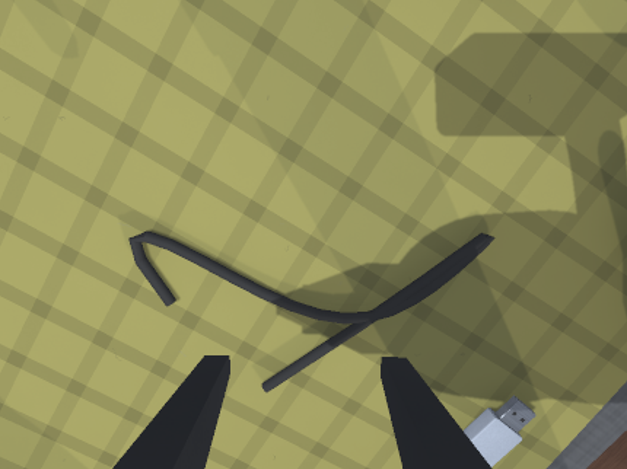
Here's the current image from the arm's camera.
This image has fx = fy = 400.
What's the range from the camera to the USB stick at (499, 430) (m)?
0.179 m

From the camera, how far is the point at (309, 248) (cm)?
16.6 cm

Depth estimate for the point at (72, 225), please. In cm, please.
16.1 cm

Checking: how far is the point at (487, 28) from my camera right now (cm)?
15.0 cm

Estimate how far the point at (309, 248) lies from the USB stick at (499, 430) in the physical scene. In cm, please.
11.9 cm

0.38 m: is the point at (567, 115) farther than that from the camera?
no

